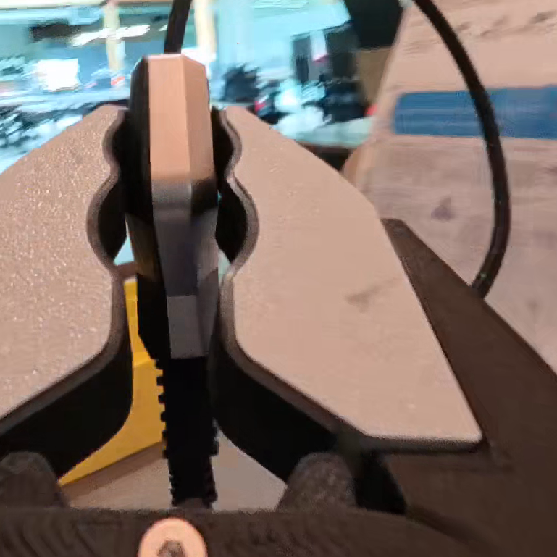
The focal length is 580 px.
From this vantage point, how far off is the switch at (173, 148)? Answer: The depth is 103 millimeters.
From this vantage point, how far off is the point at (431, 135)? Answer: The depth is 621 millimeters.
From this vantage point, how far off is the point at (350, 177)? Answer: The depth is 686 millimeters.
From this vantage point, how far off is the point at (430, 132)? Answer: The depth is 623 millimeters.
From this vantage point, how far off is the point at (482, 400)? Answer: The depth is 77 millimeters.
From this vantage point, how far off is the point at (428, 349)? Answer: The depth is 81 millimeters.
